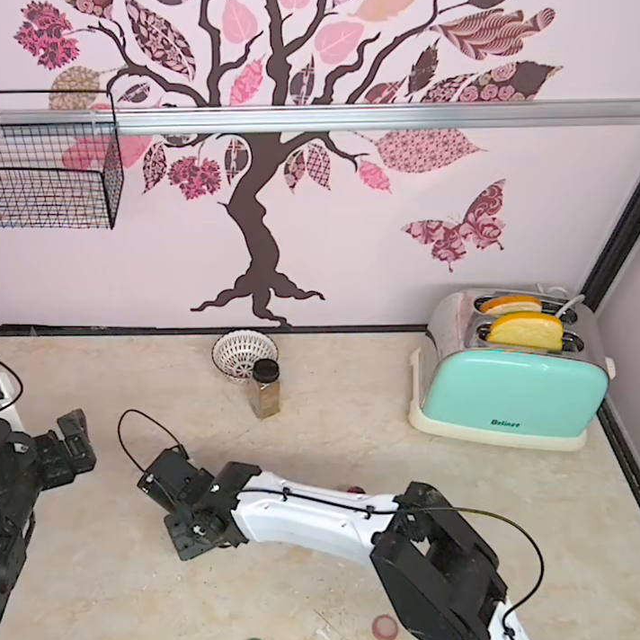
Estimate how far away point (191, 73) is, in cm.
91.3
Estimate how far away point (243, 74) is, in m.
0.92
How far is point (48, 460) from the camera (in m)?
0.71
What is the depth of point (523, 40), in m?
0.88
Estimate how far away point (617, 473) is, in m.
1.03
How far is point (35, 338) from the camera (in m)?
1.24
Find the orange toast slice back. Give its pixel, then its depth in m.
(503, 304), 0.988 m
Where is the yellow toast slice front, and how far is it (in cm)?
(536, 331), 95.3 cm
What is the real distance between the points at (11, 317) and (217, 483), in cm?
75.5
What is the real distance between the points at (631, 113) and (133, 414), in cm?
102.5
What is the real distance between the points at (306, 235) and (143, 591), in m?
0.65
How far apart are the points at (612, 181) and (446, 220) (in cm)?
25.9
